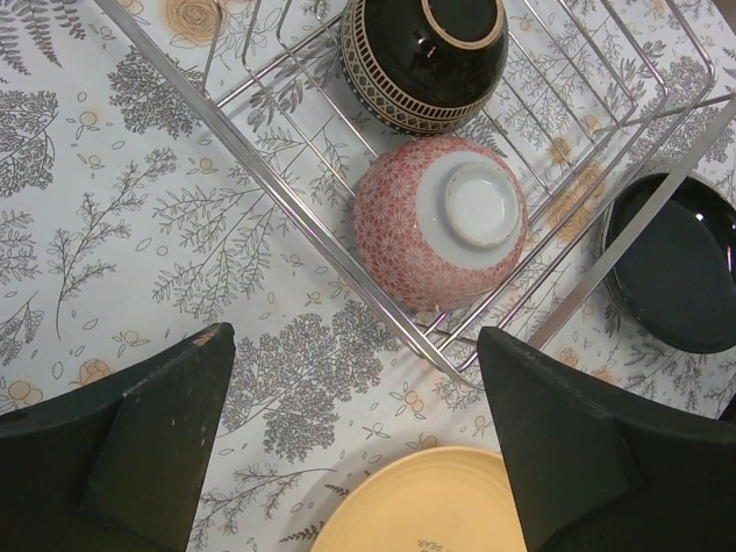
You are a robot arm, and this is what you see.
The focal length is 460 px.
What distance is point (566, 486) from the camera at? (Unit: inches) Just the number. 3.5
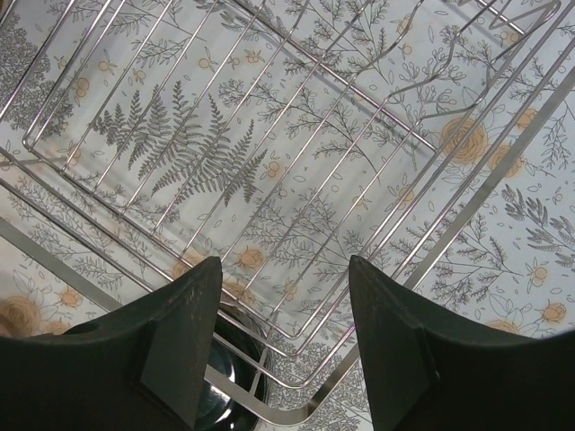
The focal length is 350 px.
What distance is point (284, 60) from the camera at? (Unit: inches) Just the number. 11.7
